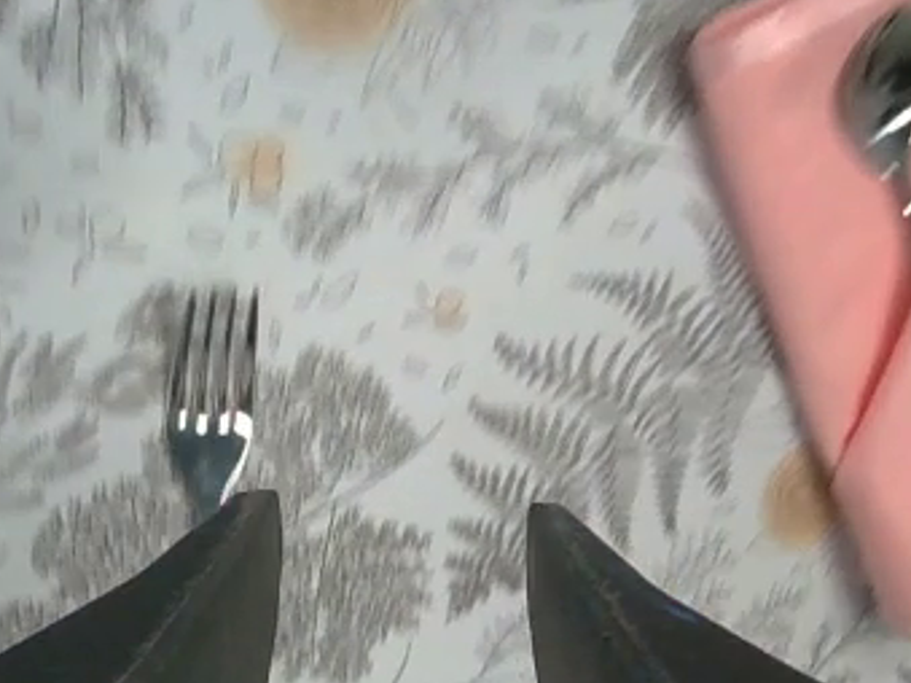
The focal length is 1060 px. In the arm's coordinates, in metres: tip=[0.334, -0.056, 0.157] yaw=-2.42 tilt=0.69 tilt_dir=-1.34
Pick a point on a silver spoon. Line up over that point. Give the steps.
Silver spoon: at (893, 68)
Spot straight below the gripper: (208, 324)
Error right in the image ≈ 0.198 m
Error up in the image ≈ 0.066 m
Image right, in the arm's axes = (cos(yaw), sin(yaw)) = (cos(-2.42), sin(-2.42)) = (-0.751, -0.661)
Image up, in the arm's axes = (-sin(yaw), cos(yaw)) = (0.661, -0.751)
Move = error right × image right + error up × image up = 0.198 × (-0.751, -0.661) + 0.066 × (0.661, -0.751) = (-0.105, -0.180) m
New position = tip + move = (0.334, -0.056) + (-0.105, -0.180) = (0.229, -0.236) m
Length of the move = √((-0.105)² + (-0.180)²) = 0.208 m
Already lined up (within 0.02 m)? 0.208 ≥ 0.02, so no
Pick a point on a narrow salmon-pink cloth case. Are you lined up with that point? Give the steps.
Narrow salmon-pink cloth case: at (904, 342)
Spot straight below the gripper: (208, 324)
Error right in the image ≈ 0.221 m
Error up in the image ≈ -0.018 m
Image right, in the arm's axes = (cos(yaw), sin(yaw)) = (cos(-2.42), sin(-2.42)) = (-0.751, -0.661)
Image up, in the arm's axes = (-sin(yaw), cos(yaw)) = (0.661, -0.751)
Move = error right × image right + error up × image up = 0.221 × (-0.751, -0.661) + (-0.018) × (0.661, -0.751) = (-0.178, -0.133) m
New position = tip + move = (0.334, -0.056) + (-0.178, -0.133) = (0.156, -0.189) m
Length of the move = √((-0.178)² + (-0.133)²) = 0.222 m
Lined up (within 0.02 m)? 0.222 ≥ 0.02, so no
